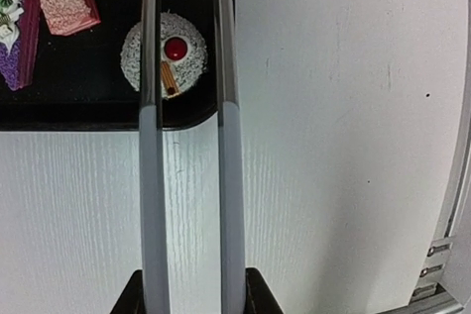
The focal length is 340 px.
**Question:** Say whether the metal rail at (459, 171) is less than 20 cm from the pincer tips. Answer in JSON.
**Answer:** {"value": false}

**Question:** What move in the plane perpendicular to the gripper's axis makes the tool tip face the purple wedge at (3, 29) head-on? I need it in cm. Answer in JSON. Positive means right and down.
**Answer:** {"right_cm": -11.5, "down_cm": -5.4}

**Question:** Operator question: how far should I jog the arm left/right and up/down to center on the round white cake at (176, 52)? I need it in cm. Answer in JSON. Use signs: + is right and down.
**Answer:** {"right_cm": -1.0, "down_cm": -3.4}

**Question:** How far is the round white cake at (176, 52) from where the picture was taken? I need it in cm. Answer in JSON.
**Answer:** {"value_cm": 18.7}

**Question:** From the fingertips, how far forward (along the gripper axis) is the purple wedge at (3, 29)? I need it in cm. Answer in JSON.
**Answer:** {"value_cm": 12.2}

